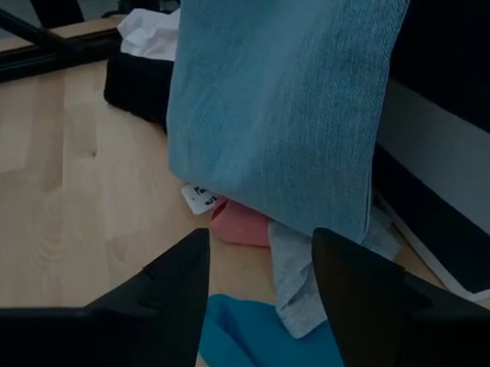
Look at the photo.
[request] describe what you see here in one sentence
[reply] A dim view of a light wooden surface with several pieces of cloth in blue, pink, grey, teal and black, a dark-and-white object on the right, and two dark gripper fingers at the bottom.
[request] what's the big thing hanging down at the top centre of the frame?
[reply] a piece of blue fabric
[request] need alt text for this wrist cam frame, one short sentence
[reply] Dark gripper fingers reach toward a pile of cloth on a wooden tabletop.
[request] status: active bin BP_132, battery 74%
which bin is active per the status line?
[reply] BP_132
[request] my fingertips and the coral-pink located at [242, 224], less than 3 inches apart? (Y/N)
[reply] N
